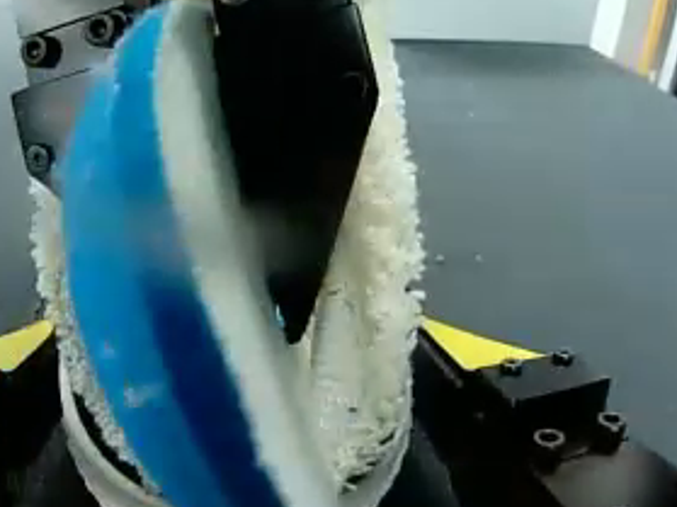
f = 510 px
[request] Please estimate how far pixel x=3, y=272 lies from pixel x=547, y=338.
Options: 6.7 inches | 11.2 inches
[reply] 6.7 inches
[request] Say the depth of pixel x=496, y=389.
Options: 5.4 inches | 3.1 inches
[reply] 3.1 inches
[request] Give me the range from the camera to pixel x=600, y=88.
Options: 14.7 inches | 25.8 inches
[reply] 14.7 inches
[request] Compare the depth of pixel x=440, y=207 and pixel x=25, y=268. Which is farther?
Options: pixel x=25, y=268 | pixel x=440, y=207
[reply] pixel x=440, y=207
[request] Could you estimate how far pixel x=586, y=207 is from the camera?
Options: 2.7 inches | 8.7 inches | 4.8 inches
[reply] 8.7 inches
[request] Give the depth of pixel x=547, y=338 relative to the camera.
Options: 6.1 inches | 9.5 inches
[reply] 6.1 inches
[request] Can you estimate how far pixel x=440, y=207 is from pixel x=496, y=389?
Options: 3.5 inches | 5.2 inches
[reply] 5.2 inches
